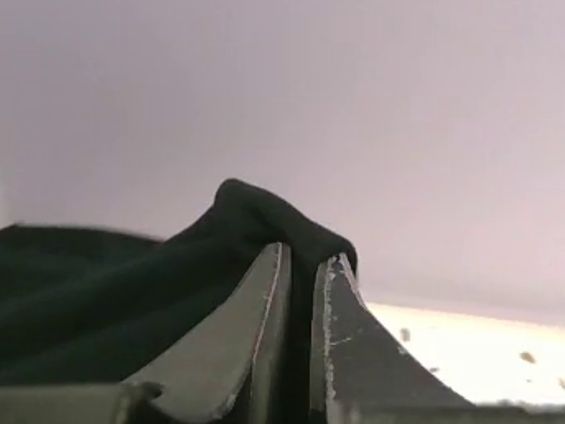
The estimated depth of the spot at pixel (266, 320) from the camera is 9.9 centimeters.
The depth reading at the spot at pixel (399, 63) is 51.1 centimeters.
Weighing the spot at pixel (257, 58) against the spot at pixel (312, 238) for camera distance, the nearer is the spot at pixel (312, 238).
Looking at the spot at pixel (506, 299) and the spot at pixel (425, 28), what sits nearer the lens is the spot at pixel (425, 28).
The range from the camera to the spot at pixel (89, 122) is 57.7 centimeters.
